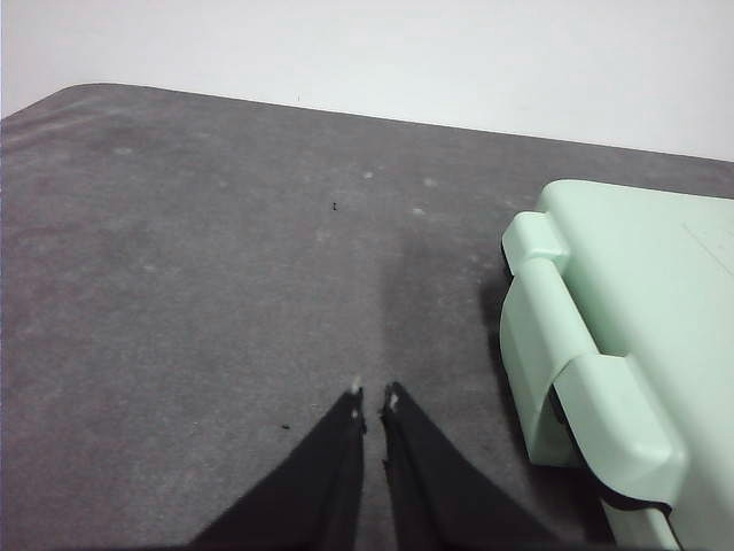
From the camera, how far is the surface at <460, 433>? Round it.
The surface at <460, 433> is at a depth of 11 inches.

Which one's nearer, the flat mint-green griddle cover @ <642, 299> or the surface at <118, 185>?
When the flat mint-green griddle cover @ <642, 299> and the surface at <118, 185> are compared by distance to the camera, the closer is the flat mint-green griddle cover @ <642, 299>.

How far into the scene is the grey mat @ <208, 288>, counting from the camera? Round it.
The grey mat @ <208, 288> sits 13 inches from the camera.

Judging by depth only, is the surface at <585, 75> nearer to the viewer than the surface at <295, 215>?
no

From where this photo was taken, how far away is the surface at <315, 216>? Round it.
In camera coordinates, the surface at <315, 216> has a depth of 17 inches.

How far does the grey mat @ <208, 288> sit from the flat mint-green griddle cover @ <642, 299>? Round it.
distance from the flat mint-green griddle cover @ <642, 299> to the grey mat @ <208, 288> is roughly 10 inches

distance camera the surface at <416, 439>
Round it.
The depth of the surface at <416, 439> is 4 inches.

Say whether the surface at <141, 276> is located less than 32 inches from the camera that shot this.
yes

